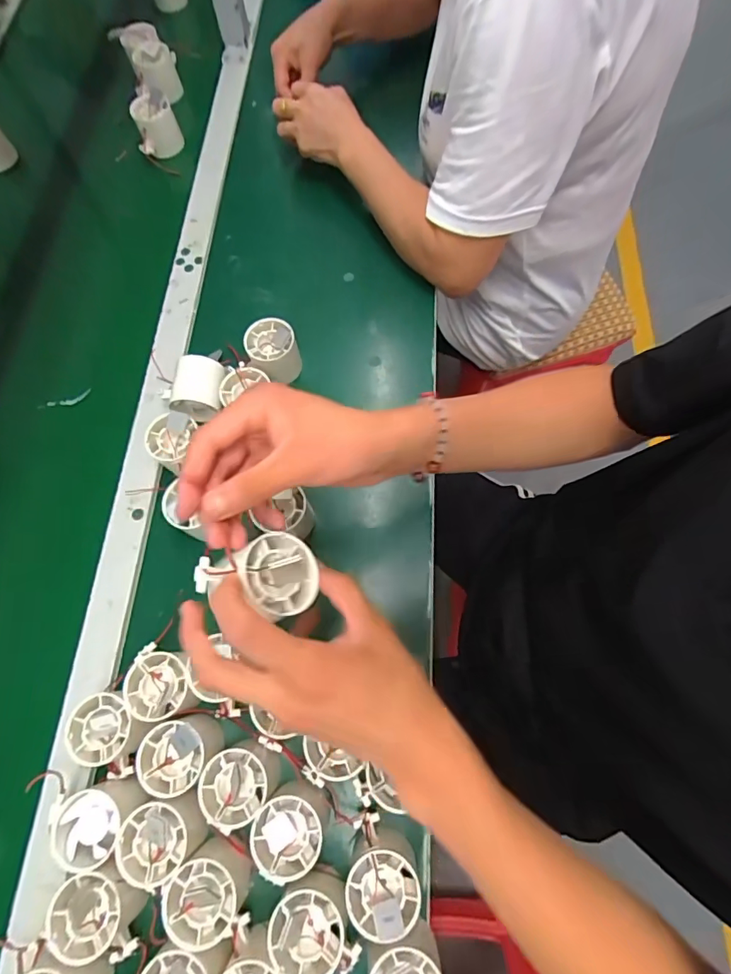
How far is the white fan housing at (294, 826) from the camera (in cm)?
37.4
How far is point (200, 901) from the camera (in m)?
0.340
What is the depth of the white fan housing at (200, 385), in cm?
51.2
